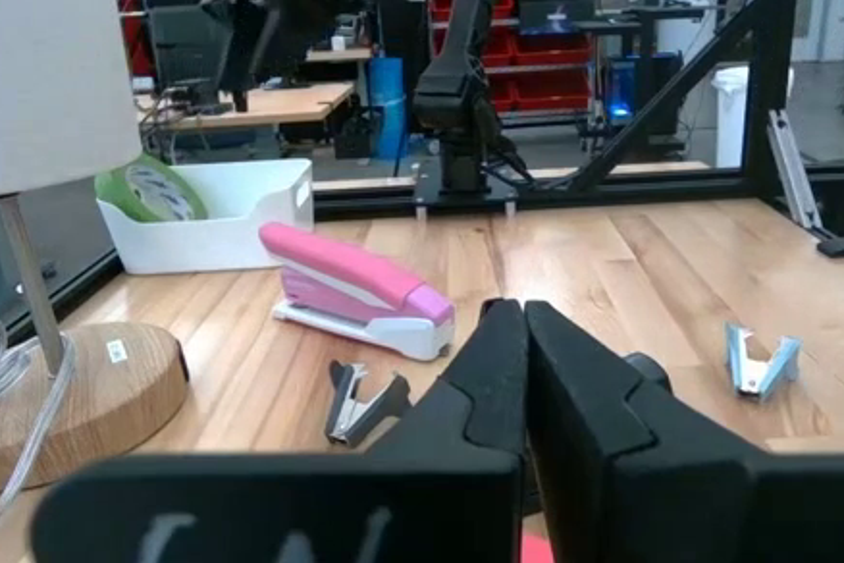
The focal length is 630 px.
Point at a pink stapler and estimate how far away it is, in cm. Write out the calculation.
Pixel: (355, 295)
Edge pixels: (340, 334), (366, 251)
Apparent size = sqrt((366 - 340)^2 + (334 - 251)^2) = 87 px
Real size ≈ 6.7 cm
Distance from the camera = focal length * real size / apparent size = 630 * 6.7 / 87 = 48.5 cm
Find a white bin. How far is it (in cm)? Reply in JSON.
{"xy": [180, 245], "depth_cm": 61.7}
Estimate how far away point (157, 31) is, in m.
3.448
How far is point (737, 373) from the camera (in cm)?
40.3
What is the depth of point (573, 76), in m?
4.783
